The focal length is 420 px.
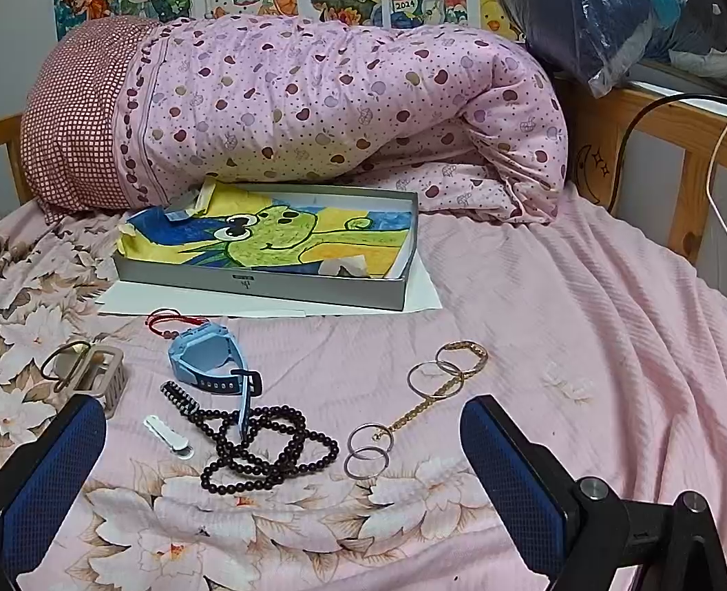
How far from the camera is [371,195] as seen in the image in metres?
0.60

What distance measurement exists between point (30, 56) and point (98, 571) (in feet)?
5.13

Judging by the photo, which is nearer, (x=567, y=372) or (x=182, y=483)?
(x=182, y=483)

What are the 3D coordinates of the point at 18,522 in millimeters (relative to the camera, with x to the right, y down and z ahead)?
(-61, 45, 51)

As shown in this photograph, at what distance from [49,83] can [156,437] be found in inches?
27.91

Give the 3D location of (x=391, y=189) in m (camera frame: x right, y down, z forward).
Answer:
(0.044, -0.157, 0.618)

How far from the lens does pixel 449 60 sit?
1.616 feet

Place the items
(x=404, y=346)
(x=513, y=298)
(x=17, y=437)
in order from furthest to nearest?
(x=513, y=298)
(x=404, y=346)
(x=17, y=437)

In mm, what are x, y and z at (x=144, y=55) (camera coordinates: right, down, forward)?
(-357, -413, 564)

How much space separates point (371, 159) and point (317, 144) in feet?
0.37

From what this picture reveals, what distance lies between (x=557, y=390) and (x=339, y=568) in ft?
0.66

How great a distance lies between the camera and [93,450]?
8.8 centimetres

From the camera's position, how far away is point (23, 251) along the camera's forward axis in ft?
1.60

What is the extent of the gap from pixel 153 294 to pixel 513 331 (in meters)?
0.38

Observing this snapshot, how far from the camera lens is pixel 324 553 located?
19.6 cm

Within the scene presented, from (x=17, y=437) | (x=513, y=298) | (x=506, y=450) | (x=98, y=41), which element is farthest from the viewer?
(x=98, y=41)

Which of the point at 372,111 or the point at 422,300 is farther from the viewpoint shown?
the point at 372,111

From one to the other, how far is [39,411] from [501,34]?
1503mm

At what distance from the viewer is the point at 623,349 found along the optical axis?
0.30 m

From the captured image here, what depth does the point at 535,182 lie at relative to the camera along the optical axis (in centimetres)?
53.5

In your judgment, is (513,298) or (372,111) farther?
(372,111)

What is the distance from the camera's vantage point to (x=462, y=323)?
1.261ft

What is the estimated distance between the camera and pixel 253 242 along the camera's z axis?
21.04 inches
